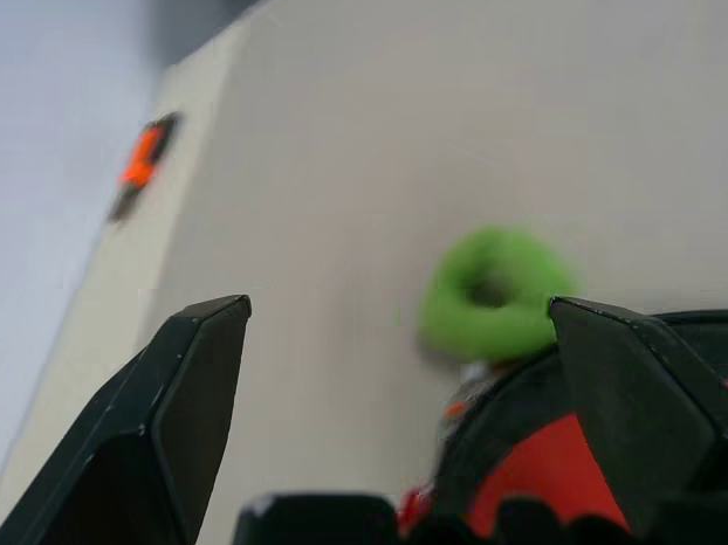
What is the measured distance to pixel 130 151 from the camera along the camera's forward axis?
58.3 cm

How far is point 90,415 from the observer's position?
0.198ft

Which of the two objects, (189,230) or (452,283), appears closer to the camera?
(452,283)

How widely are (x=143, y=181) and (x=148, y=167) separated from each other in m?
0.017

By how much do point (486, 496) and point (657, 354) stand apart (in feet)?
0.339

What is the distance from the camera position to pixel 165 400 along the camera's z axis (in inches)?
2.40

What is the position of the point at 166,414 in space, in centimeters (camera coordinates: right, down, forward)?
(-2.6, 1.9, 6.1)

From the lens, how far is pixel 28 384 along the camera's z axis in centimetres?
48.5

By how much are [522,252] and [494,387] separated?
0.163 ft

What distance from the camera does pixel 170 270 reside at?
411mm

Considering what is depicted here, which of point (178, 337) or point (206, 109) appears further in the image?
point (206, 109)

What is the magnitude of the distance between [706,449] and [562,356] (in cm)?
4.0

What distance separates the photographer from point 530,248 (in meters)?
0.166

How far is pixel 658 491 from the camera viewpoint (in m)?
0.066

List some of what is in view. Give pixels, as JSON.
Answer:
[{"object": "green ring", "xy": [493, 295]}]

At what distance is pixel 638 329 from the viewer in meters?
0.074

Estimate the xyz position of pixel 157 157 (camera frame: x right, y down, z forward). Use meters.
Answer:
(-0.244, -0.136, 0.540)

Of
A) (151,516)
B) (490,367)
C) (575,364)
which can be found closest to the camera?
(151,516)
